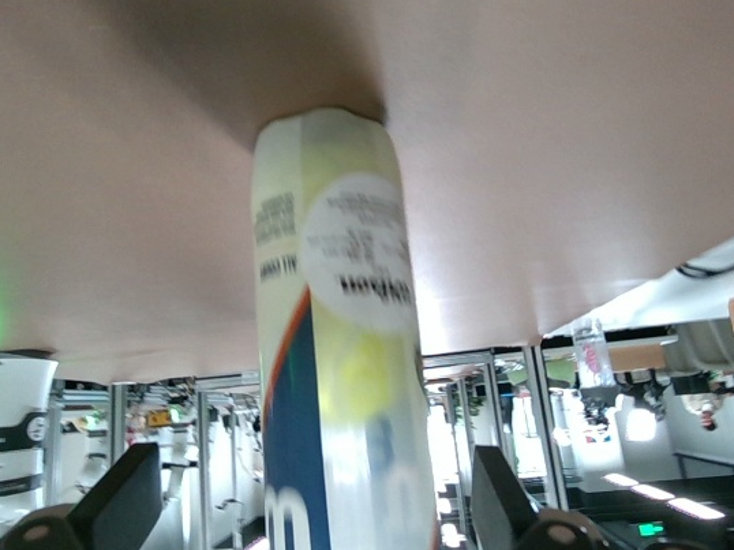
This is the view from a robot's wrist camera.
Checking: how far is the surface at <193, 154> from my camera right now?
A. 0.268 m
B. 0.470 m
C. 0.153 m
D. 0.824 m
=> A
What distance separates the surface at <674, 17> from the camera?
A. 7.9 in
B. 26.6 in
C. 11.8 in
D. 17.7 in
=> A
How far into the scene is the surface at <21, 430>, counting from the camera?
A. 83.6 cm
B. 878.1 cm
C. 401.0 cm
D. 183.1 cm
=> A
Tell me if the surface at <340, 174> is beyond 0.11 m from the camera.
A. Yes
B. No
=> A
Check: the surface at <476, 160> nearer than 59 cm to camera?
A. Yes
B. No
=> A
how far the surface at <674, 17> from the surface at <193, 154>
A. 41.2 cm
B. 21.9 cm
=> B
